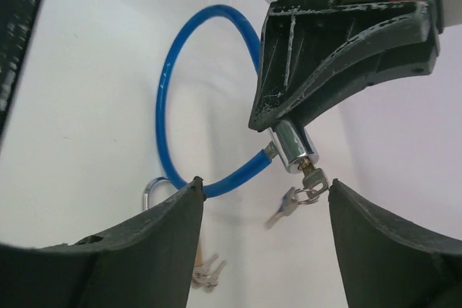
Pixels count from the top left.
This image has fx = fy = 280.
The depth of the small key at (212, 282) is 31.4 cm.
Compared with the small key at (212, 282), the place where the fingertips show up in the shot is higher.
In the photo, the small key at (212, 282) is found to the left of the gripper.
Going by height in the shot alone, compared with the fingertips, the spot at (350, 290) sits lower.
